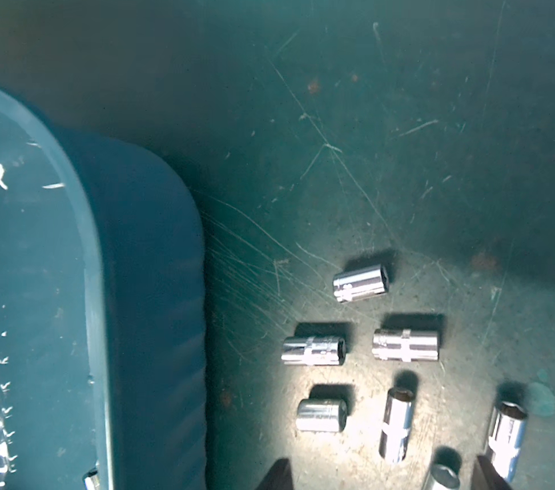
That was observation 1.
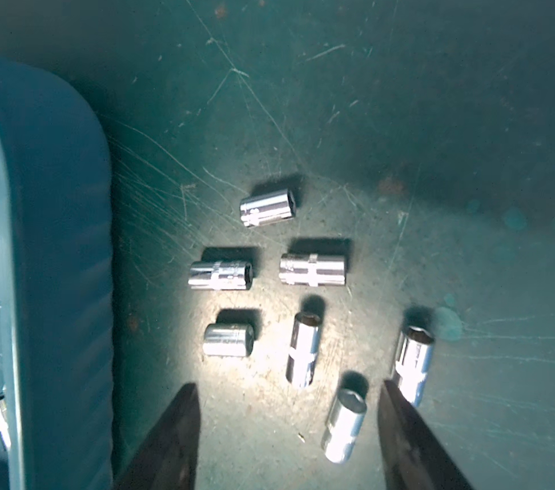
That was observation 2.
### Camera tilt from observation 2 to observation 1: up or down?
Up.

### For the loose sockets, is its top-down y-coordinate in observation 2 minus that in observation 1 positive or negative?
Negative.

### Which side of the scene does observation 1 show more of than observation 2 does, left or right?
Left.

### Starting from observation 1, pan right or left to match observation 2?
Right.

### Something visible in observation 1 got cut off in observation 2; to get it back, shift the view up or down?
Up.

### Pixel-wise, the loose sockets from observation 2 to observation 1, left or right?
Right.

